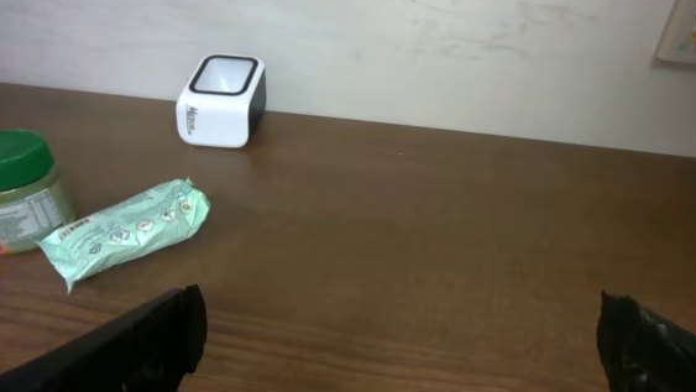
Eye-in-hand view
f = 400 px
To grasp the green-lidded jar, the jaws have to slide left.
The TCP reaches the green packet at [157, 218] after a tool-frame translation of 19.8 cm left, 10.5 cm down and 21.3 cm forward.
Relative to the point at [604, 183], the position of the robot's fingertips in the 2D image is lower.
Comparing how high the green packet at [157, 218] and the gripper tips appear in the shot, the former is higher.
